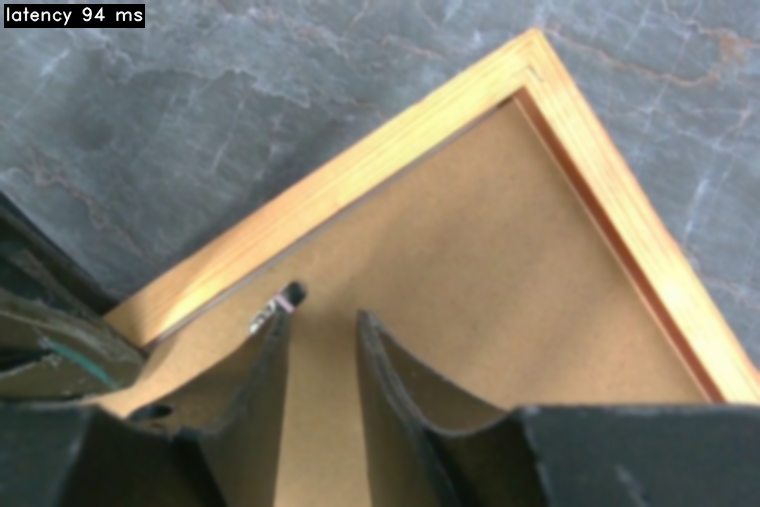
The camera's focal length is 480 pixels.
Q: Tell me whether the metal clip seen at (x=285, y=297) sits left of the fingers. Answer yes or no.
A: Yes.
